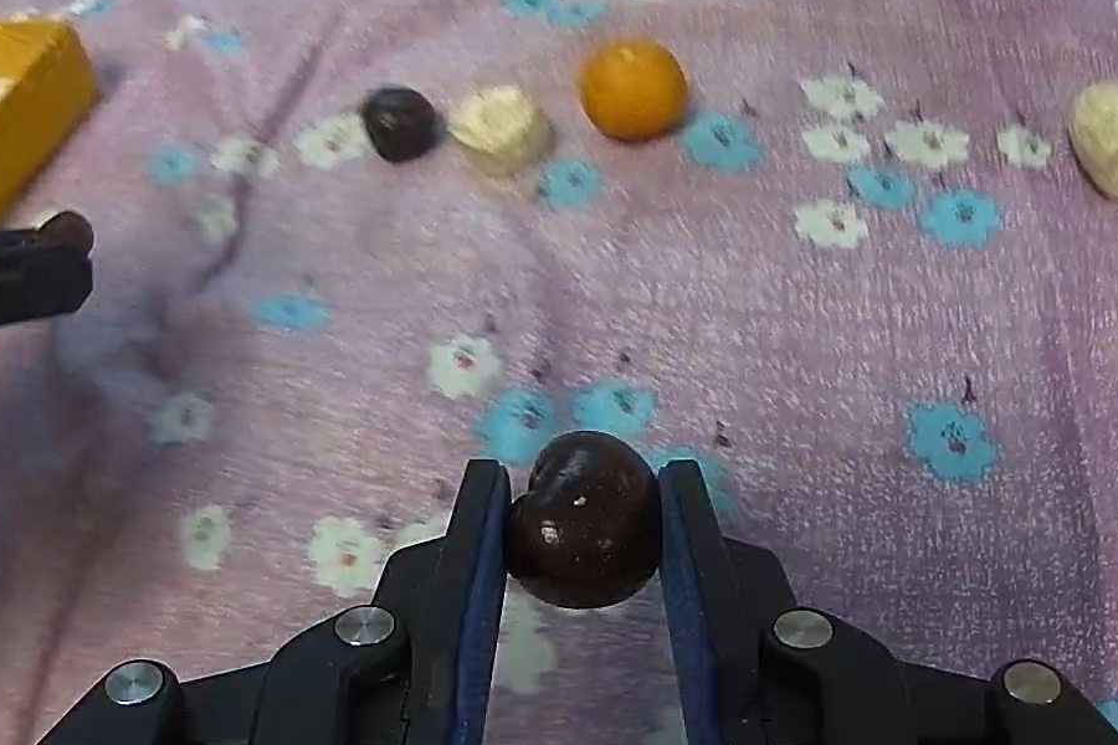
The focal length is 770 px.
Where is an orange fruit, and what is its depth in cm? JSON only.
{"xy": [630, 81], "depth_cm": 21.6}
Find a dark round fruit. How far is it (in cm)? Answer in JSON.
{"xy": [581, 540], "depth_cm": 10.5}
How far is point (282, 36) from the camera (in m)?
0.30
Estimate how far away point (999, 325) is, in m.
0.18
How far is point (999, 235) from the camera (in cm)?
19.4
